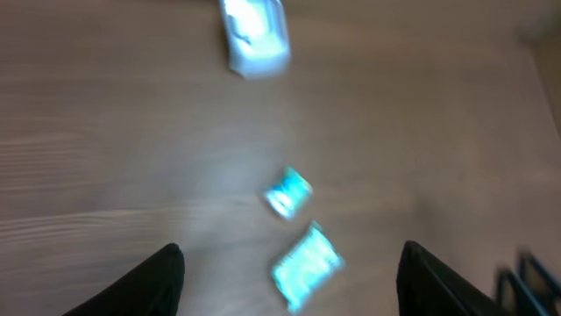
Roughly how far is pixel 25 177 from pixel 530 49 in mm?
1233

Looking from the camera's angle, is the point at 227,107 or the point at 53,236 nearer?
the point at 53,236

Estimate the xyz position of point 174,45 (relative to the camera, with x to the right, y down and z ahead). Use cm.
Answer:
(-19.0, -20.2, 50.4)

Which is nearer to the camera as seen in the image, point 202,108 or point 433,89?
point 202,108

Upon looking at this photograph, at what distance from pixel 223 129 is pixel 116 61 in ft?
0.677

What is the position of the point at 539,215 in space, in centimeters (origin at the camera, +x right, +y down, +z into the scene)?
(63.1, 13.9, 69.0)

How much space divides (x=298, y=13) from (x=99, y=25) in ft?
1.228

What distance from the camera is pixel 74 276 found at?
0.386 m

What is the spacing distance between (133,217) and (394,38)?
0.664m

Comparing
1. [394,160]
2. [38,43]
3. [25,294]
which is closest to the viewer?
[25,294]

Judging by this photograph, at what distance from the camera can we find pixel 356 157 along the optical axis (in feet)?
1.860

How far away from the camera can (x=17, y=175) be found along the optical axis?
391 millimetres

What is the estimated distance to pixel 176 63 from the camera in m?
0.497

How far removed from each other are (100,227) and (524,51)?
1.136 m

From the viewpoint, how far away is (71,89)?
1.433ft

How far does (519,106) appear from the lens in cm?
76.1

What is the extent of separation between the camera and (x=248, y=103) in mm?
522

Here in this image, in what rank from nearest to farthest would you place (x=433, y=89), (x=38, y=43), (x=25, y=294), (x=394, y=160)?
1. (x=25, y=294)
2. (x=38, y=43)
3. (x=394, y=160)
4. (x=433, y=89)

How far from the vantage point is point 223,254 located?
0.451 meters

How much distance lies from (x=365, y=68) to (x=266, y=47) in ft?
0.836

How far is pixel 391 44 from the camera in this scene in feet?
2.185

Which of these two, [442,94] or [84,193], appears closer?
[84,193]

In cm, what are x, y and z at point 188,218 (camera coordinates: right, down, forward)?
(-14.6, 9.3, 44.7)
